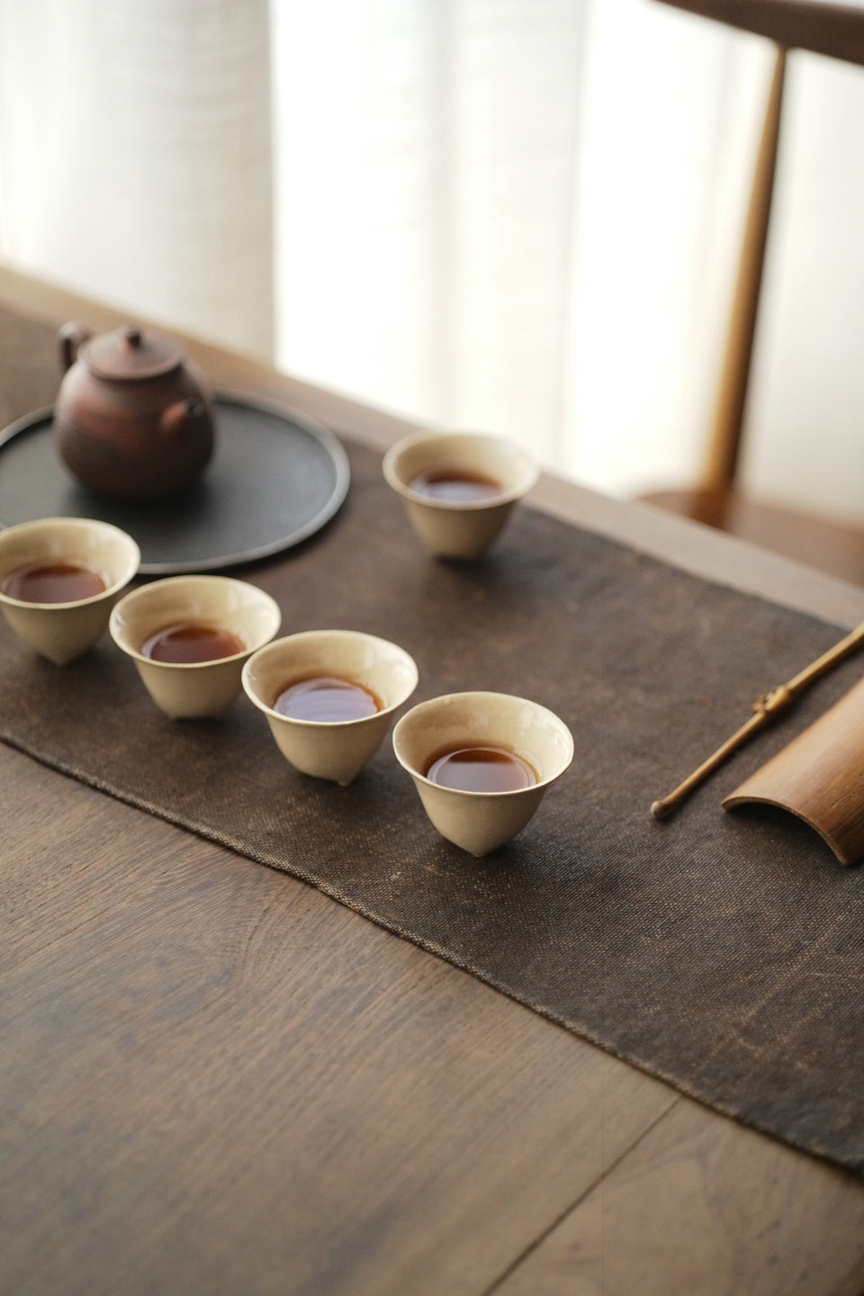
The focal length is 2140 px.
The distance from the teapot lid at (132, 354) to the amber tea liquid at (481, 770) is 29.5 centimetres.
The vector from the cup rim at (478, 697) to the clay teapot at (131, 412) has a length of 24.8 centimetres.
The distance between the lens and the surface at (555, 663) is 95.9 centimetres.
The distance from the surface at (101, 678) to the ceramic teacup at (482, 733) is 18.0 centimetres.
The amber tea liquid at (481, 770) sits 86.1 centimetres from the camera.
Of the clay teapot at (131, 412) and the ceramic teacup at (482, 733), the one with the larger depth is the clay teapot.
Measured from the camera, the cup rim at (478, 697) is 87.4 centimetres away.
